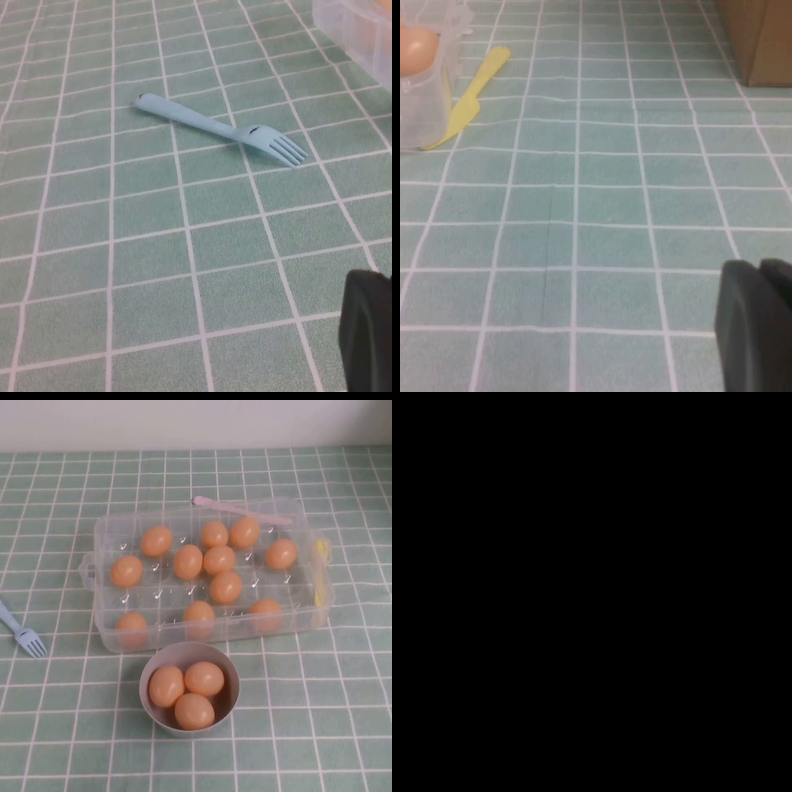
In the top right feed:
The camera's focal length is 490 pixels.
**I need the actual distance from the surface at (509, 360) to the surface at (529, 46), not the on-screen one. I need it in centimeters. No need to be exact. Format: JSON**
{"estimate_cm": 36}

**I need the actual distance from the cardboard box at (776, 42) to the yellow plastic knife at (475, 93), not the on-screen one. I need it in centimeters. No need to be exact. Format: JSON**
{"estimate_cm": 26}

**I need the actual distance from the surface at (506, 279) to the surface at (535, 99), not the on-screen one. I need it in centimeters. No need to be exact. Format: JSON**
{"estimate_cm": 20}

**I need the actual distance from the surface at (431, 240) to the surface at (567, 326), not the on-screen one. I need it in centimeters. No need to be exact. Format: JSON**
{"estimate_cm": 11}

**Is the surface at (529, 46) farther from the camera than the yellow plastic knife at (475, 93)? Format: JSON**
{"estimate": true}

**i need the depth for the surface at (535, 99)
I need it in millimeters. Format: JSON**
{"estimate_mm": 430}

